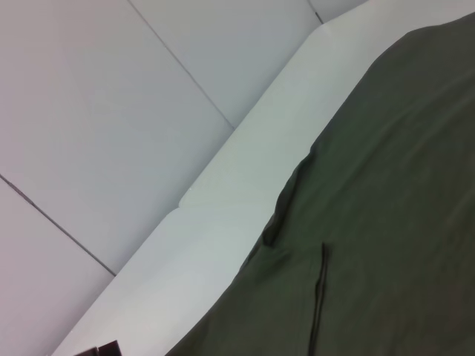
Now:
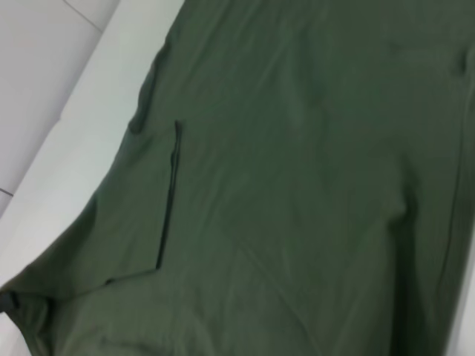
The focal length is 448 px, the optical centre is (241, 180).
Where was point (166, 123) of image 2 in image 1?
[308, 242]
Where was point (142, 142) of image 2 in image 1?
[276, 257]
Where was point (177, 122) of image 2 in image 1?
[323, 244]
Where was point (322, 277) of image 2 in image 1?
out of view
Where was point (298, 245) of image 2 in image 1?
out of view
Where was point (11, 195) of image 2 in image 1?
[114, 275]
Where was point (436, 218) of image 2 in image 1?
out of view
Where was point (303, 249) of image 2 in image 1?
out of view
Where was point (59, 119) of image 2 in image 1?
[177, 207]
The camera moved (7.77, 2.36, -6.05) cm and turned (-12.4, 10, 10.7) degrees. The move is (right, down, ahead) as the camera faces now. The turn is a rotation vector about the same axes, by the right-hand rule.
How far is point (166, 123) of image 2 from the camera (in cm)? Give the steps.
Same point in image 1: (308, 242)
Lens distortion: small
Corrected for the turn = (308, 242) rotated by (12.4, -10, -10.7) degrees = (230, 139)
Disparity in x = 230 - 166 = 64 px
Pixels from centre = 230 - 241 = -11 px
Depth = (focal length * move right - pixels from centre * move ahead) / disparity = (448 * 7.77 - (-11) * (-6.05)) / 64 = (3480.96 - 66.55) / 64 = 3414.41 / 64 = 53.4 cm
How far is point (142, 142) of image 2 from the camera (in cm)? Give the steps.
Same point in image 1: (276, 257)
Lens distortion: small
Corrected for the turn = (276, 257) rotated by (12.4, -10, -10.7) degrees = (202, 159)
Disparity in x = 202 - 142 = 60 px
Pixels from centre = 202 - 241 = -39 px
Depth = (focal length * move right - pixels from centre * move ahead) / disparity = (448 * 7.77 - (-39) * (-6.05)) / 60 = (3480.96 - 235.95) / 60 = 3245.01 / 60 = 54.1 cm
